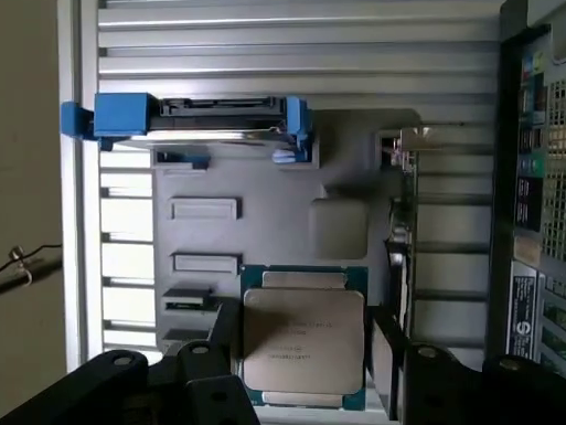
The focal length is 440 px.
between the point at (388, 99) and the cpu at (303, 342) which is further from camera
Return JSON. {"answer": "point at (388, 99)"}
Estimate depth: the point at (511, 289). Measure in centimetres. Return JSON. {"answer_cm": 33.9}
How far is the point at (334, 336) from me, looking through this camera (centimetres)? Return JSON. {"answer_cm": 14.0}
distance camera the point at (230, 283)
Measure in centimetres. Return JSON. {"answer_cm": 36.4}
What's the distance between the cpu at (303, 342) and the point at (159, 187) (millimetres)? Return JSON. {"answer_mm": 255}
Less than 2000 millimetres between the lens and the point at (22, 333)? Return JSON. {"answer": true}
